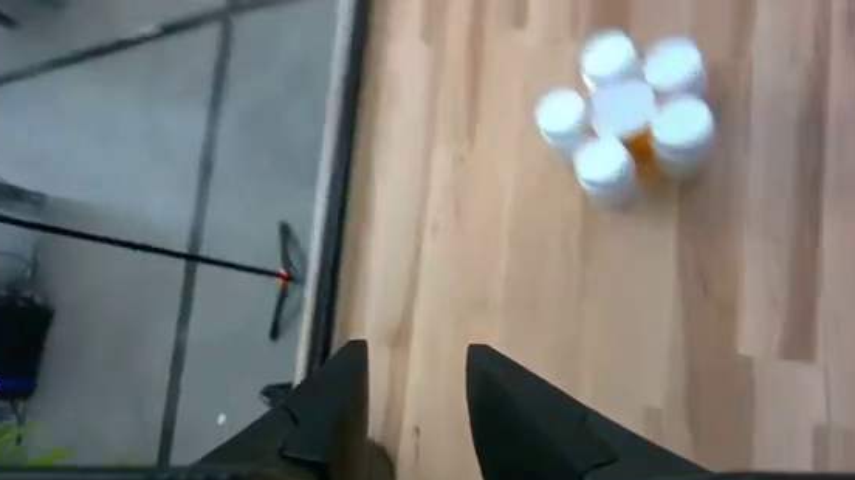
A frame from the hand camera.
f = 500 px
Tell me how much farther the gripper must advance to line up with the white-capped bottle seen at column 676, row 61. I need it in cm. Number only.
Answer:
28.0
What's the along-axis gap between the gripper tips and the white bottle seen at column 563, row 107 (cm)? Number only.
Answer:
30.9
How far does the hand need to go straight ahead to be even with the pill bottle seen at column 682, row 130 (cm)? Number only.
Answer:
25.7
